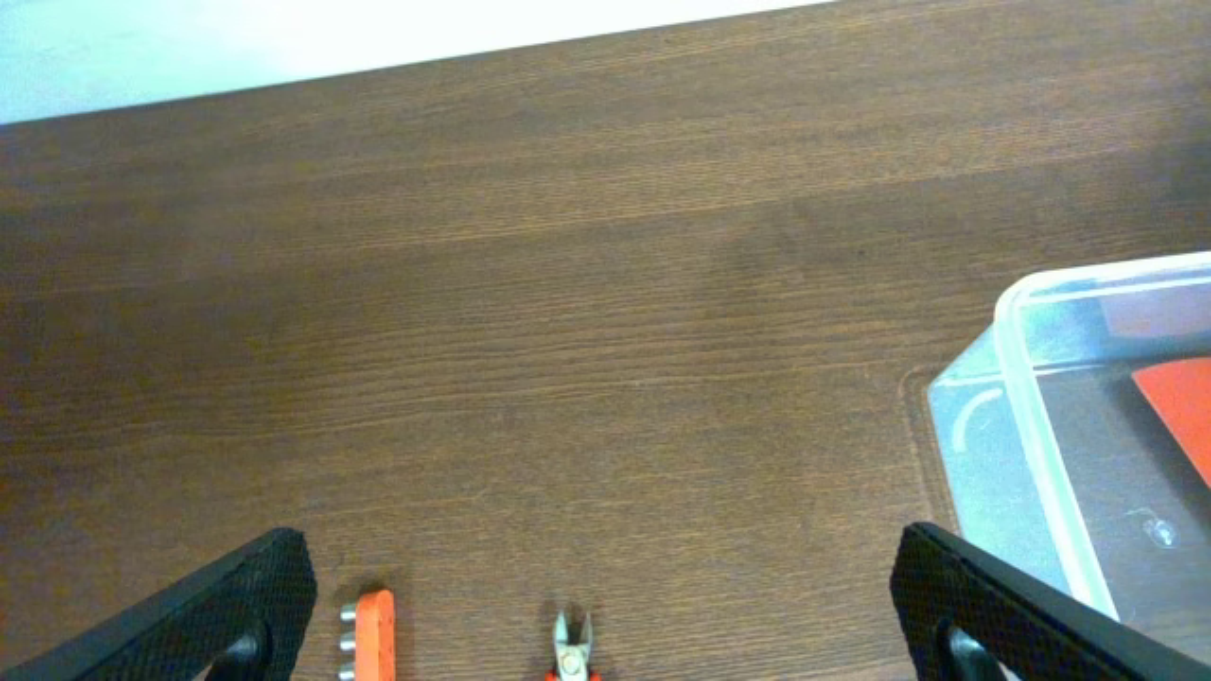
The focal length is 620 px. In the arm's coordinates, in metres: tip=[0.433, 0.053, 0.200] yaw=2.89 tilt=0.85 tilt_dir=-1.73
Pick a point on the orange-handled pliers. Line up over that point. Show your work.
Orange-handled pliers: pixel (574, 653)
Spot straight below the gripper: (651, 583)
Offset right in the image ≈ -0.036 m
Offset up in the image ≈ -0.030 m
Image right, in the arm's axes = (cos(yaw), sin(yaw)) = (cos(2.89), sin(2.89)) = (-0.969, 0.249)
Image up, in the arm's axes = (-sin(yaw), cos(yaw)) = (-0.249, -0.969)
Move = offset right * image right + offset up * image up = -0.036 * (-0.969, 0.249) + (-0.030) * (-0.249, -0.969) = (0.042, 0.020) m
New position = tip + move = (0.433, 0.053) + (0.042, 0.020) = (0.475, 0.073) m
Distance to move = sqrt(0.042^2 + 0.020^2) = 0.047 m
Lined up to begin with (within 0.02 m)? 0.047 >= 0.02, so no
